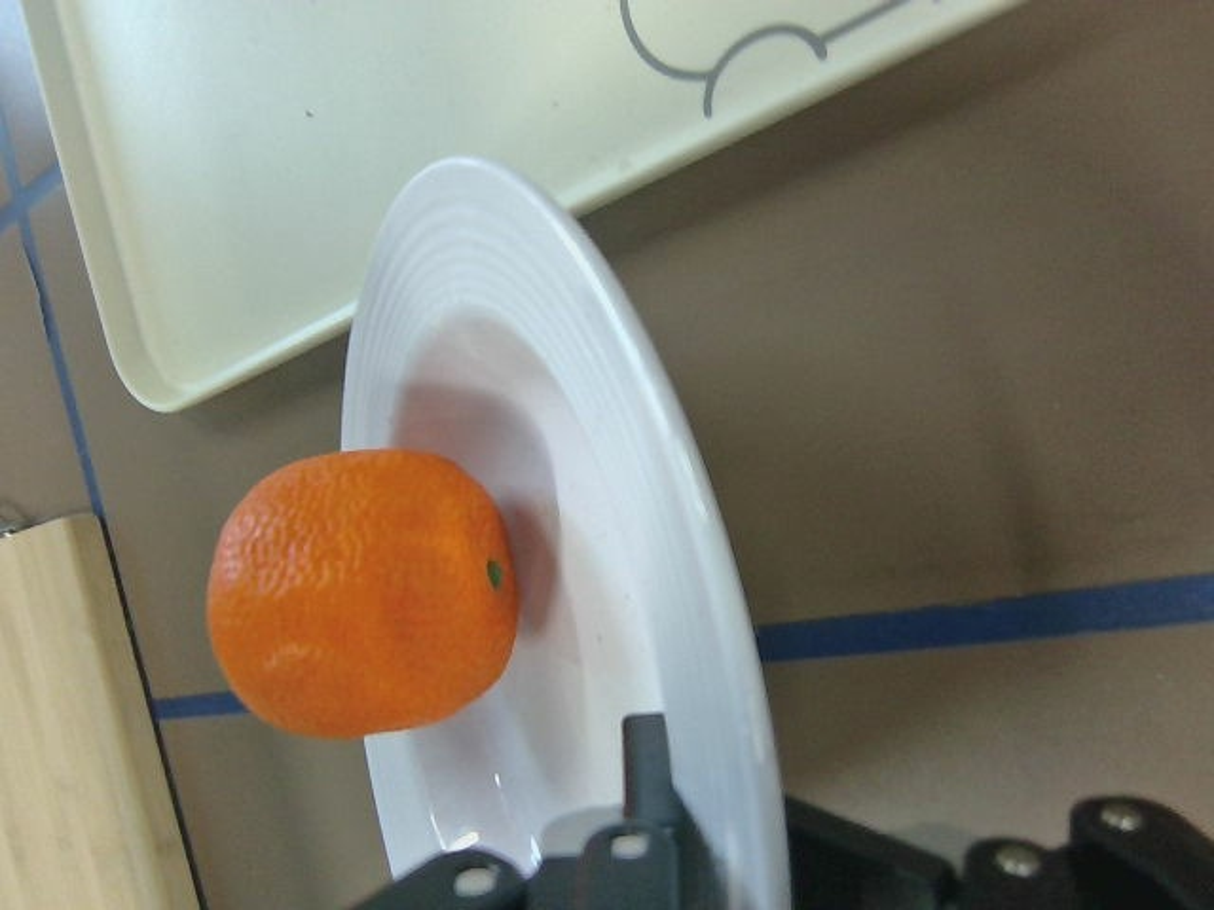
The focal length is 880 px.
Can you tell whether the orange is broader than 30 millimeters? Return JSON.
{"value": true}
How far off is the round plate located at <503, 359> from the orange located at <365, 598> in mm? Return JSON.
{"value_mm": 52}
